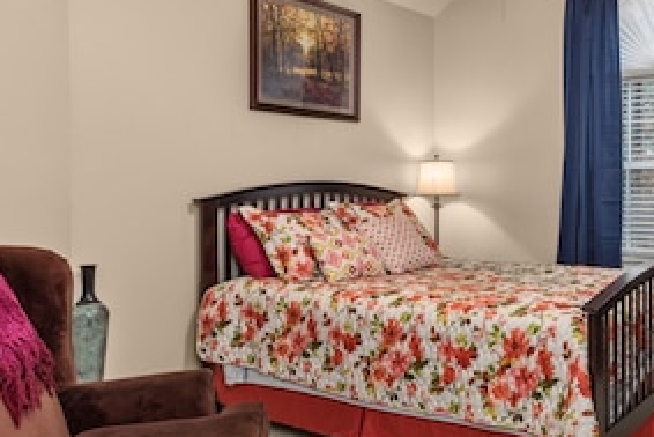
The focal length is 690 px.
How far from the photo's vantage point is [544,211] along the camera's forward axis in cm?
466

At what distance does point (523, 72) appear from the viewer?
469cm

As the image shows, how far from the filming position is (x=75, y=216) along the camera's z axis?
326 centimetres

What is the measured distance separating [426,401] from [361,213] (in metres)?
1.53

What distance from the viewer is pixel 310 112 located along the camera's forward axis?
431 centimetres

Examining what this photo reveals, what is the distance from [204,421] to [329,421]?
3.68 feet

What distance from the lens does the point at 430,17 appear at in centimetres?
514

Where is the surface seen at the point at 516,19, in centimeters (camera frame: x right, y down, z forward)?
(136, -142, 471)

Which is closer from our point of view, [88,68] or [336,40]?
[88,68]

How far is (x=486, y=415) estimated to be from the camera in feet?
8.19

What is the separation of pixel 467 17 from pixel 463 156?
1.04m

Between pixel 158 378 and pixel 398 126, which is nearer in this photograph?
pixel 158 378

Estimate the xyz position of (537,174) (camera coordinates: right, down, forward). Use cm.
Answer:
(149, -31, 467)

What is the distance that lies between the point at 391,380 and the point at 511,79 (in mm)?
2768

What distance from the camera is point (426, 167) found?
494cm

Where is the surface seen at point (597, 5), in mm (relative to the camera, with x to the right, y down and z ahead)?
(1765, -1392, 4213)

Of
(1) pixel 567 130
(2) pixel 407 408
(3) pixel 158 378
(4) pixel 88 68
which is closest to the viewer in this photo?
(3) pixel 158 378

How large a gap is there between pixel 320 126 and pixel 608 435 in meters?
2.68

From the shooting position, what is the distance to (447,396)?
103 inches

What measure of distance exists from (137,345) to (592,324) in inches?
85.8

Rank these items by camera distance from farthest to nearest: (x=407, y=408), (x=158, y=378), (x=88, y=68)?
(x=88, y=68)
(x=407, y=408)
(x=158, y=378)

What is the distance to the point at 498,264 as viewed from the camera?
157 inches
